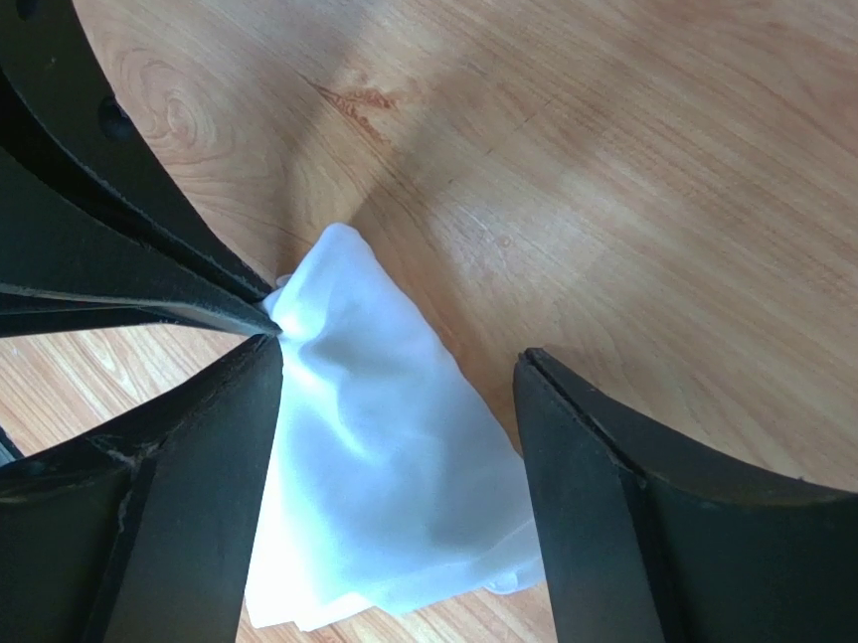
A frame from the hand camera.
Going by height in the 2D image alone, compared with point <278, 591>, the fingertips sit higher.
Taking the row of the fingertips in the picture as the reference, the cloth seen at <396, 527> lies below it.
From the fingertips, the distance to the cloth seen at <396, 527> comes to 4.1 cm.
